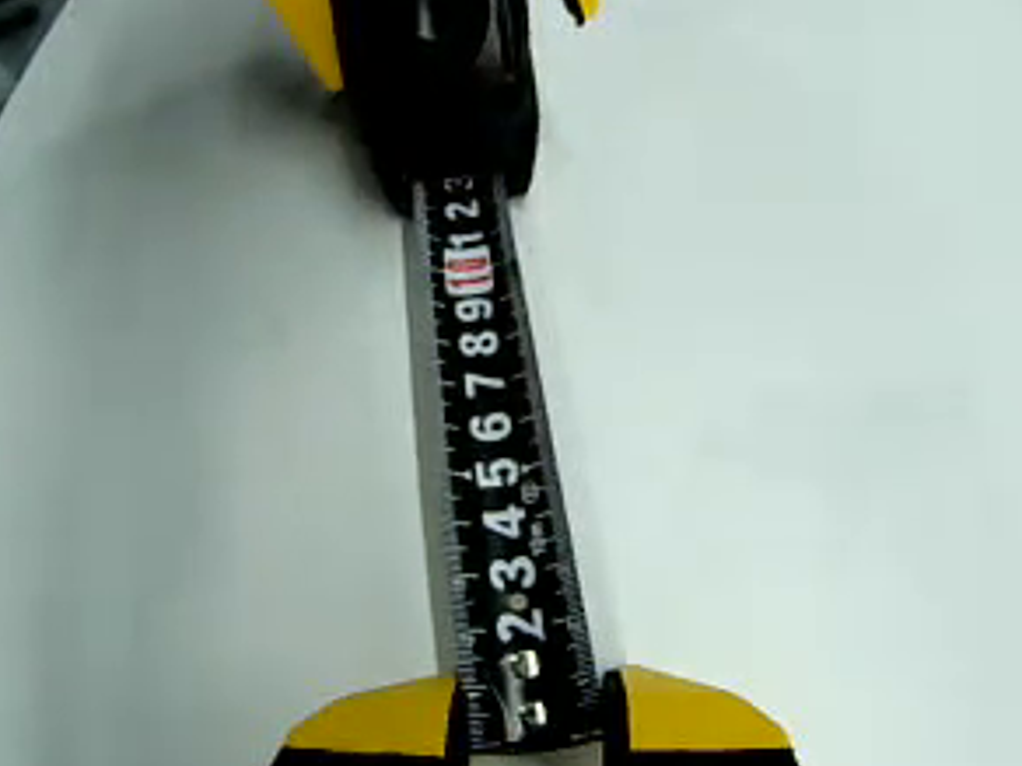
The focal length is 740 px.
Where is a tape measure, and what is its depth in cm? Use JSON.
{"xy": [523, 669], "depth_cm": 11.4}
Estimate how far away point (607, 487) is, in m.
0.150
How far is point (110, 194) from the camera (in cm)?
21.2
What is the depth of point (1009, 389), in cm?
15.7
